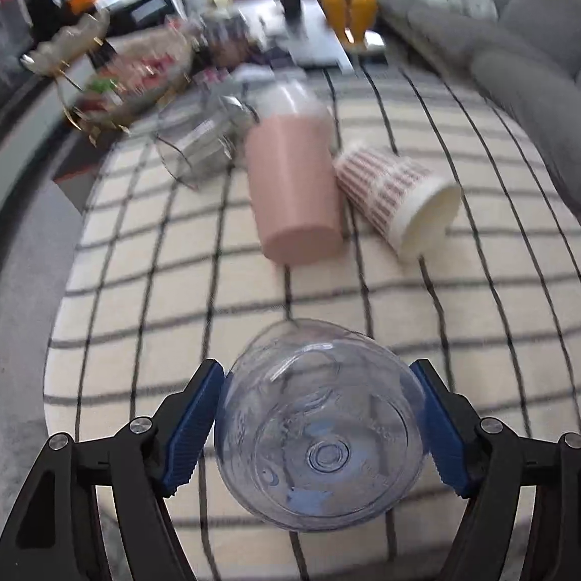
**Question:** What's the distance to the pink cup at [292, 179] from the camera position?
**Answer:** 20.8 centimeters

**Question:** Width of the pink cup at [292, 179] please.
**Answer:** 6.4 centimeters

